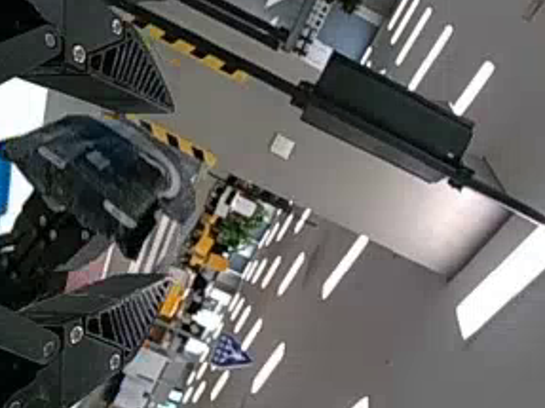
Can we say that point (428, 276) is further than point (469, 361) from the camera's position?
Yes

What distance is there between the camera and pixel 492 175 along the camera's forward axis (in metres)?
2.866

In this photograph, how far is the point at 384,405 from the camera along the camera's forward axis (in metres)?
2.984

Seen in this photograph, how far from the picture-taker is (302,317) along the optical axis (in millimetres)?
6326

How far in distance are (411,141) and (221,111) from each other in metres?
1.252

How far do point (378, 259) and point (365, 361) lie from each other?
45.71 inches

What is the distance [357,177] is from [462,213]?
2.369ft

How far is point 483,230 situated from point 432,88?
322.4 centimetres

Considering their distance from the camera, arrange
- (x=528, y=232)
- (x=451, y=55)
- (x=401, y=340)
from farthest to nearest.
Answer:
1. (x=451, y=55)
2. (x=401, y=340)
3. (x=528, y=232)

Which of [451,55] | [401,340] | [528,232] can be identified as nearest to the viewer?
[528,232]

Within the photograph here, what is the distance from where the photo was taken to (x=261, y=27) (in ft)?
8.349

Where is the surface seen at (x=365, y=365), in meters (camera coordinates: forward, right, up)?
(3.564, 0.820, -1.415)

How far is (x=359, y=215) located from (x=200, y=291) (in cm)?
936.2

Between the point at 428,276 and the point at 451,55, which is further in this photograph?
the point at 451,55

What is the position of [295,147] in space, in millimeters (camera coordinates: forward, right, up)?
(2557, 148, 357)

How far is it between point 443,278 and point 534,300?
952 millimetres

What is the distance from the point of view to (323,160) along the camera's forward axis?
8.403 feet

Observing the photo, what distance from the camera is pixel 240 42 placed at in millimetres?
2500

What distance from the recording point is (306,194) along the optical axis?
8.894 feet

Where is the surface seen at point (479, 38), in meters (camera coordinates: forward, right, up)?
(4.371, 2.335, 1.869)

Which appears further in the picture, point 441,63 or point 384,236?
point 441,63

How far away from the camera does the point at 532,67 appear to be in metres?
3.044

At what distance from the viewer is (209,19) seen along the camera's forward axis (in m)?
2.539
